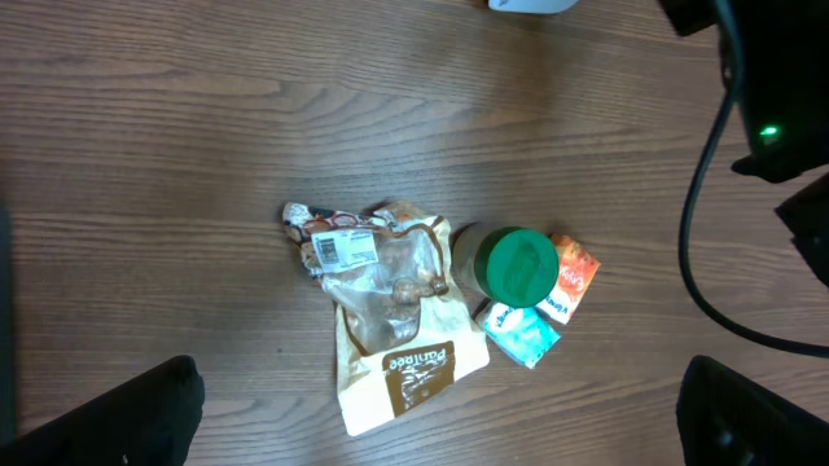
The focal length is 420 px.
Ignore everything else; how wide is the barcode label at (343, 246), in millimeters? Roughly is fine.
47 millimeters.
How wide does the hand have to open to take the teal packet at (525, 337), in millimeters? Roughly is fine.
49 millimeters.
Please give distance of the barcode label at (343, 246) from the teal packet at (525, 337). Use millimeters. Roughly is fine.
199 millimeters.
